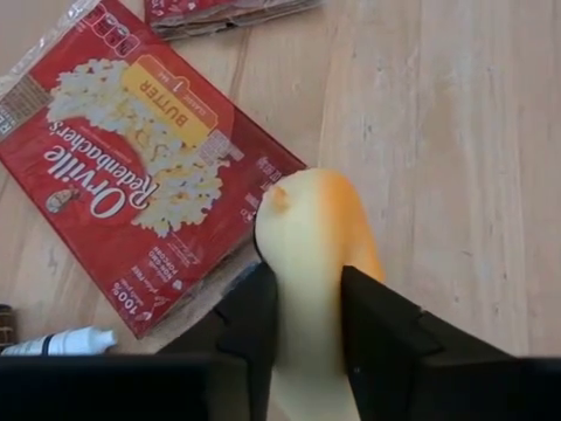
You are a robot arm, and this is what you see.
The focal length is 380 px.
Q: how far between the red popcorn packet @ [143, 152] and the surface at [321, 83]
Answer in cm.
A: 10 cm
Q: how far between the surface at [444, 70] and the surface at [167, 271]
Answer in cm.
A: 17 cm
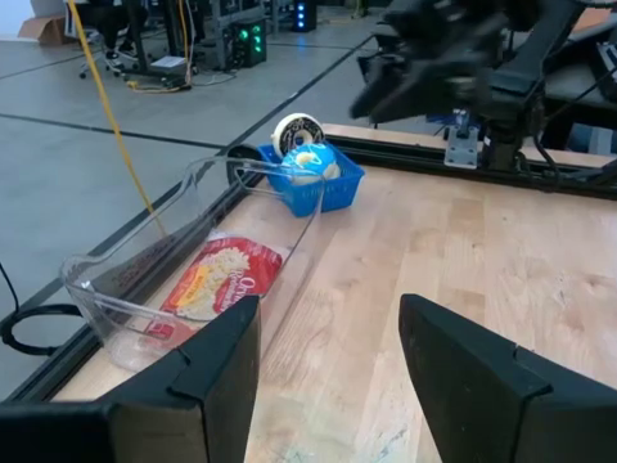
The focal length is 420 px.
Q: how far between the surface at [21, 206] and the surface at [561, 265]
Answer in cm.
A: 253 cm
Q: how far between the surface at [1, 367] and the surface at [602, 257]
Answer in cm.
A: 163 cm
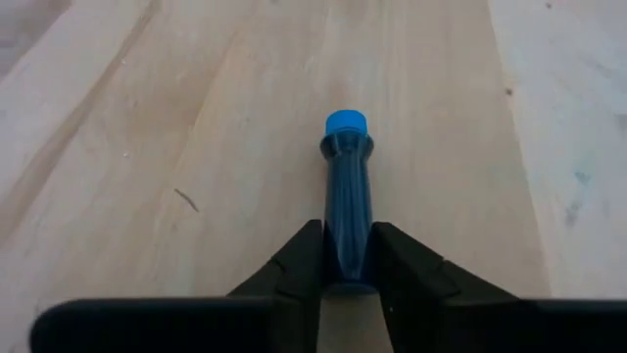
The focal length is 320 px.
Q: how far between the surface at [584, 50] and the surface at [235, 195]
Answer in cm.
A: 20 cm
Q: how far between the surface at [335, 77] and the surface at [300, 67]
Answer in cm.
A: 2 cm
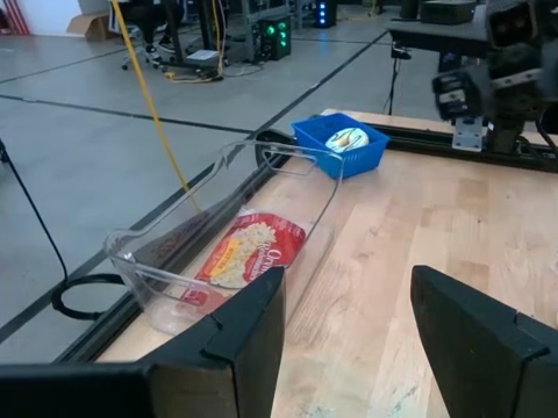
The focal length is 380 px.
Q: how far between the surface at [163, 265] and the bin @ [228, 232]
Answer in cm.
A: 9 cm
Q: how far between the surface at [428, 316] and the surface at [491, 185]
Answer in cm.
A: 57 cm
